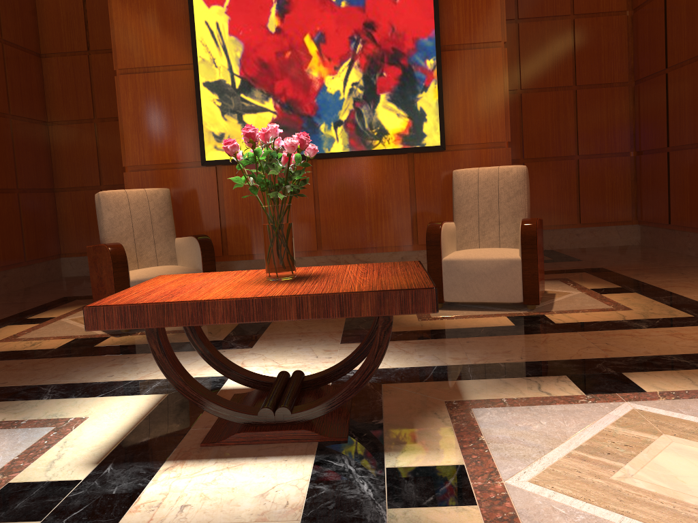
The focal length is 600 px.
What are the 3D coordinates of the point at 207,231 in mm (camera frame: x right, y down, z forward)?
(-1187, -52, 5070)

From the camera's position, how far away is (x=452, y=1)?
4.83 m

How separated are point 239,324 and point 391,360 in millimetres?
1427

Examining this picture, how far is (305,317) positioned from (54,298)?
464 centimetres

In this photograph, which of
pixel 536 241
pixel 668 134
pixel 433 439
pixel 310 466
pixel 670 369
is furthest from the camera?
pixel 668 134

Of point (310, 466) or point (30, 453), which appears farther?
point (30, 453)

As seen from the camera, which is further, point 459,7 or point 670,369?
point 459,7

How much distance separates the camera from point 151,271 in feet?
13.8

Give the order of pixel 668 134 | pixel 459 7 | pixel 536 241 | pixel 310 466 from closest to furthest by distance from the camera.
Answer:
pixel 310 466 → pixel 536 241 → pixel 459 7 → pixel 668 134

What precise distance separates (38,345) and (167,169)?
5.97 feet

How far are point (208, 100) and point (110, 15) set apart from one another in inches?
43.5

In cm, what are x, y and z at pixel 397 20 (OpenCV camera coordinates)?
(38, -172, 480)

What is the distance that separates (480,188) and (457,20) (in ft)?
4.77

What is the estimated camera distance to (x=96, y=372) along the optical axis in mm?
3123

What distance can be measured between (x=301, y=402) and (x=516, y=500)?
0.98m

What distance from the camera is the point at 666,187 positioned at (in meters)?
6.30

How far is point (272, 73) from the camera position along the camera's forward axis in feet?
16.0

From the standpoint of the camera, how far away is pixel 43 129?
717 cm

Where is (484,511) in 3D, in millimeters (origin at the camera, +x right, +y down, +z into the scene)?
(355, 722, 1587)

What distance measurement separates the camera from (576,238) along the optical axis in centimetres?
715

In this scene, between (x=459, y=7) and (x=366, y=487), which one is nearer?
(x=366, y=487)

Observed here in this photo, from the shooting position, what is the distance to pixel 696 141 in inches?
223

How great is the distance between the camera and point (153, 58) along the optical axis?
4970mm
